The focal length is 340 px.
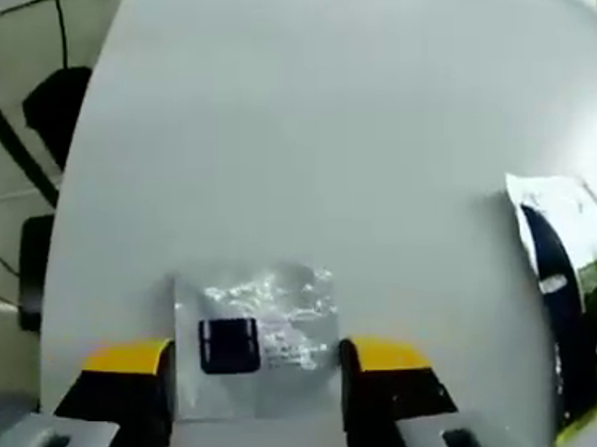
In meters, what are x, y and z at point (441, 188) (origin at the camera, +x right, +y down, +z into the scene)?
(0.077, -0.017, 0.171)

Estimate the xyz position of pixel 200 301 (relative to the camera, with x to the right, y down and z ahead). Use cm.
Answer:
(-3.7, 3.1, 12.6)

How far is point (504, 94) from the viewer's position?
0.224m

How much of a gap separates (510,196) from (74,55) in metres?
1.834

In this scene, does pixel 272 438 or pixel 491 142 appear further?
pixel 491 142

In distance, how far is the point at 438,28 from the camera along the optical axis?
259mm

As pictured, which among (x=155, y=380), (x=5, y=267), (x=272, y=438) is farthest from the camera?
(x=5, y=267)

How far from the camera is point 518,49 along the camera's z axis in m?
0.275

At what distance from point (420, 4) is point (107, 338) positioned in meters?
0.377

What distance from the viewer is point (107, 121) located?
166mm

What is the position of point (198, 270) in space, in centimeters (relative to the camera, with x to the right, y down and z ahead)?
(-4.1, 2.0, 13.6)

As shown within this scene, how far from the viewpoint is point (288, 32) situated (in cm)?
22.2

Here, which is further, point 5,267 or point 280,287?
point 5,267

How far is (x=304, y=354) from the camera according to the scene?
12.3 cm

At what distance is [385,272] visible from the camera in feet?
0.479

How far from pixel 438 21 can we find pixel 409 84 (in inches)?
5.08

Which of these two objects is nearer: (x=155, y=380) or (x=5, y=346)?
(x=155, y=380)

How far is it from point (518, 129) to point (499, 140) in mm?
31

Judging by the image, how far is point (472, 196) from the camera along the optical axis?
17.1 cm

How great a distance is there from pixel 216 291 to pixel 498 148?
0.190 metres

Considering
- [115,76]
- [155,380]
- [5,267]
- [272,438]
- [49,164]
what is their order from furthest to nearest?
1. [49,164]
2. [5,267]
3. [115,76]
4. [272,438]
5. [155,380]

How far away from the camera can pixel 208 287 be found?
130 millimetres

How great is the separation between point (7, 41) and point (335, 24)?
233.2 cm
